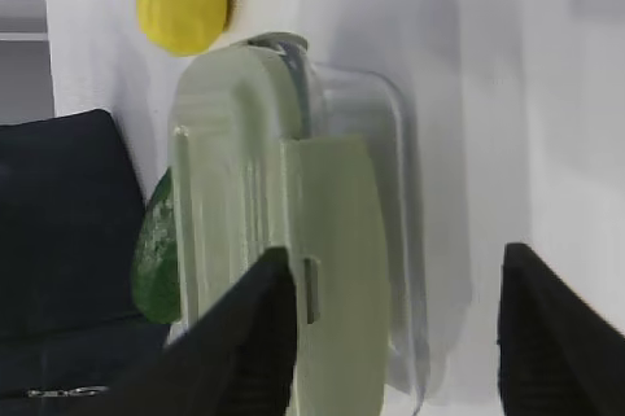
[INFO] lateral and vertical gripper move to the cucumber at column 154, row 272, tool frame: 5.3in to the left, then 5.6in down
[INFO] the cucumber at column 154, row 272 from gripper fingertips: 11.4in
